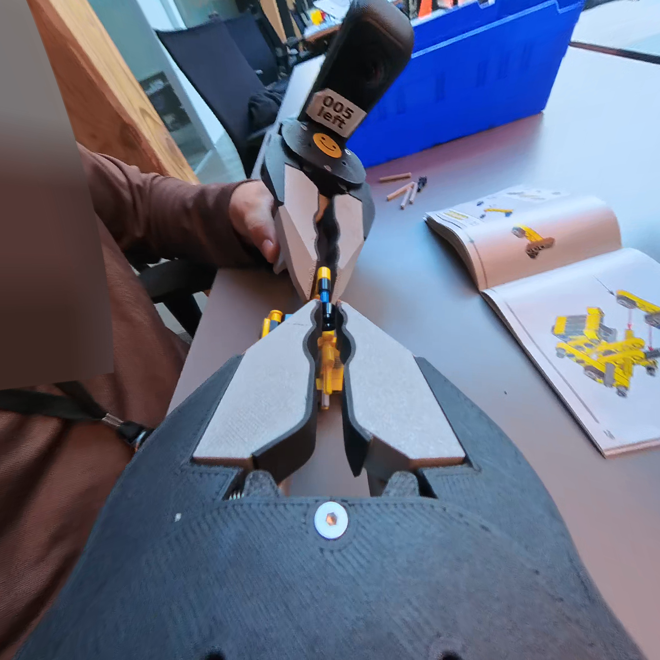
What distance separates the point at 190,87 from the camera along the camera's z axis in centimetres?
358.2

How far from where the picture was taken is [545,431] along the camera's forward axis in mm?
145

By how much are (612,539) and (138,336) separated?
363mm

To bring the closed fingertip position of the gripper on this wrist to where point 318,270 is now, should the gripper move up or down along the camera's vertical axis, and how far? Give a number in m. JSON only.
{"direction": "up", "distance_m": 0.021}

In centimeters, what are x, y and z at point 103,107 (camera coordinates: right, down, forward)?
(-58.2, -57.2, 71.1)

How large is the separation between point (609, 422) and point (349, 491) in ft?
0.449

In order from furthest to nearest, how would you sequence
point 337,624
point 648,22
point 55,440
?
point 648,22
point 55,440
point 337,624

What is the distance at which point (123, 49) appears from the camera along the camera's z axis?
3133mm

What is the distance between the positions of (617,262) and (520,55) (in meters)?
0.284

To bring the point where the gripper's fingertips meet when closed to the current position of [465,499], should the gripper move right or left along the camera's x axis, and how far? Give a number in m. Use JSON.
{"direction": "right", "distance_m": 0.028}

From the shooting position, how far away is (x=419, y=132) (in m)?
0.367

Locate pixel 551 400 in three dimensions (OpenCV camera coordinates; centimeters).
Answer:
(12.3, 3.9, 15.3)

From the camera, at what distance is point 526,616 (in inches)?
1.56

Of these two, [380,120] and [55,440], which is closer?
[55,440]

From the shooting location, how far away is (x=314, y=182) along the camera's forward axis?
0.216 meters

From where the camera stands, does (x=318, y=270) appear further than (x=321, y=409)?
No

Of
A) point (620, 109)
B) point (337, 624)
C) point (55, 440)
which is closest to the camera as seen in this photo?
point (337, 624)

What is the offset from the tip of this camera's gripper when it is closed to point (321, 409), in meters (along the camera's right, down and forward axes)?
(-0.005, 0.068, 0.036)

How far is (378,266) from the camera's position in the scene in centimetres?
26.4

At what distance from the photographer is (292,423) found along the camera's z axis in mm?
72

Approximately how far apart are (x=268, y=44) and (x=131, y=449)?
418.9 cm

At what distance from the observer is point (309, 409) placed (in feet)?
0.249

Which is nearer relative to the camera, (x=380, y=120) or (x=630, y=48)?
(x=380, y=120)

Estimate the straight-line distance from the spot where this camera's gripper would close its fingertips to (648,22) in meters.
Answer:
0.754

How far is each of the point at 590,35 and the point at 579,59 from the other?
0.109 m

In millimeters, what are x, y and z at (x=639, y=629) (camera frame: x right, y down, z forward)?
(111, 108, 100)

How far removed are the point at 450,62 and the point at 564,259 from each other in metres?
0.271
